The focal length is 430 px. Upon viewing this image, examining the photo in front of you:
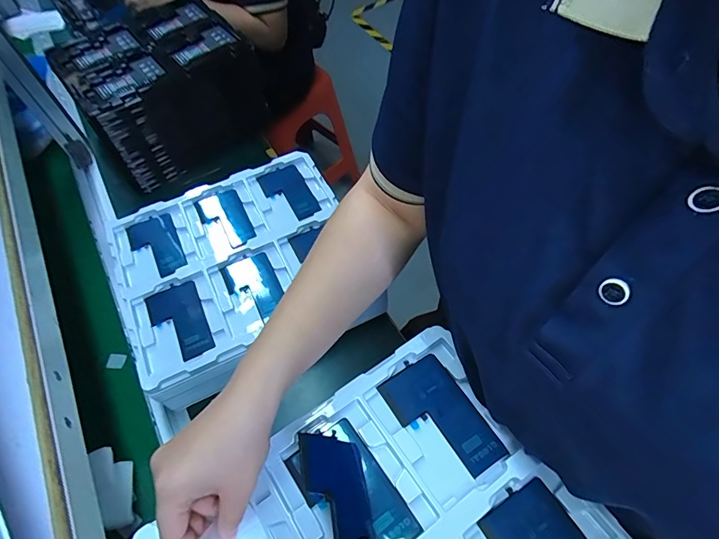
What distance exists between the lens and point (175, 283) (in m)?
0.573

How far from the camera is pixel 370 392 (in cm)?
40.0

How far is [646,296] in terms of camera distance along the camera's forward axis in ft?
0.581

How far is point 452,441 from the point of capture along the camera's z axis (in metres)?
0.376

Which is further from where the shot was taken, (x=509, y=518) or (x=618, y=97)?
(x=509, y=518)

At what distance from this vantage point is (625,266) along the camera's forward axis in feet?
0.590

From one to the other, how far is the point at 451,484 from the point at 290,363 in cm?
16.9

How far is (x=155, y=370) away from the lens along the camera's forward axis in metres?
0.505

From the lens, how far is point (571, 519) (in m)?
0.342

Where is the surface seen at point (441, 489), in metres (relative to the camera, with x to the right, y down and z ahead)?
(0.068, 0.182, 0.355)

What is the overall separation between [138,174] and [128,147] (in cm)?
5.5

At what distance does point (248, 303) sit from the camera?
1.828ft

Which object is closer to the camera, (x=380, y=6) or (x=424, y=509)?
(x=424, y=509)

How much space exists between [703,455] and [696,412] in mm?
18

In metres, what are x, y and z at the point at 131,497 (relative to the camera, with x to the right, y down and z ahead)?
(-0.262, 0.262, 0.491)

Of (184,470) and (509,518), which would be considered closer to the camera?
(184,470)

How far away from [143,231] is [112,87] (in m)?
0.238

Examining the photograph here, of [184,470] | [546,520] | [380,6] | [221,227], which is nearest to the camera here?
[184,470]

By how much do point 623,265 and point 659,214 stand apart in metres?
0.025

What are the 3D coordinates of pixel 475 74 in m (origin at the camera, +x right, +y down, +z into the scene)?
(0.059, -0.099, 0.217)

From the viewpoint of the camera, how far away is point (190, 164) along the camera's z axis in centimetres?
76.4

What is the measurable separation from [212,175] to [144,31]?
0.855 ft

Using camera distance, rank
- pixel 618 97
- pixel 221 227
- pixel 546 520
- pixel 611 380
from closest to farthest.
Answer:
pixel 618 97
pixel 611 380
pixel 546 520
pixel 221 227
